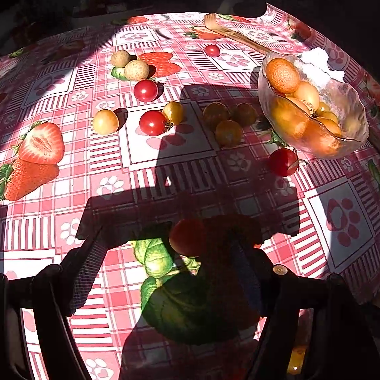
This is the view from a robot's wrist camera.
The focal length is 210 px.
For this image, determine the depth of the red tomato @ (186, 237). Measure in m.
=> Close to 0.106 m.
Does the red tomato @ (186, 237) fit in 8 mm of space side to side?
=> no
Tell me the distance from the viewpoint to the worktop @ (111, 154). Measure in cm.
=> The camera is 15.9 cm from the worktop @ (111, 154).
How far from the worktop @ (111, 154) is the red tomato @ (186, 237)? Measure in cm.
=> Around 9.0 cm, point to point.
